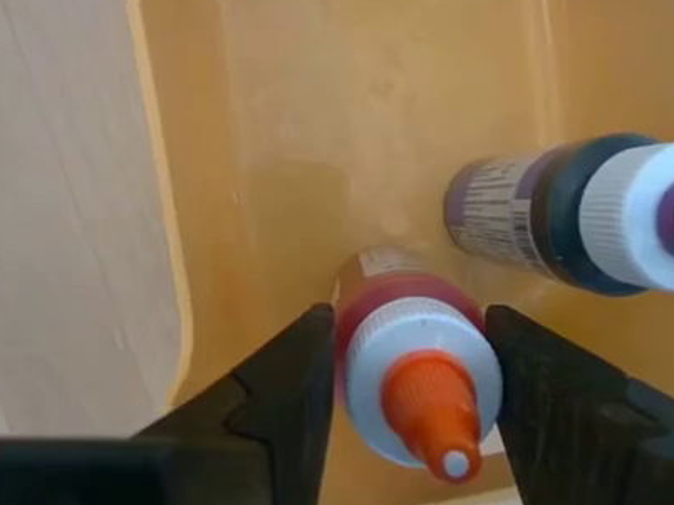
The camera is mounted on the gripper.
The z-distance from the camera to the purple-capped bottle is 9.9 centimeters.
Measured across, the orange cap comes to 1.4 centimeters.
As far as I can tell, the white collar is 8.9 centimeters from the camera.
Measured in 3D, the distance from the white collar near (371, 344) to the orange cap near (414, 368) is 0.9 centimeters.
